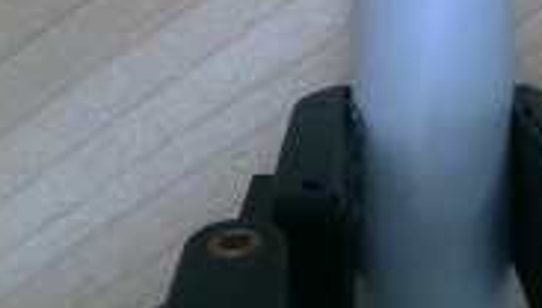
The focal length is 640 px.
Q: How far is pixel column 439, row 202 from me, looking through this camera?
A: Close to 84 mm.
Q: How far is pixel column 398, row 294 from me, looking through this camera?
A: Close to 87 mm.
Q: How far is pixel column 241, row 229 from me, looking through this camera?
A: Close to 74 mm.
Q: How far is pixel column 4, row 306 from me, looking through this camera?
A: Close to 120 mm.
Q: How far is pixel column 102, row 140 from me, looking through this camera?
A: Close to 116 mm.
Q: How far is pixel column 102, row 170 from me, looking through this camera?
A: Close to 117 mm.
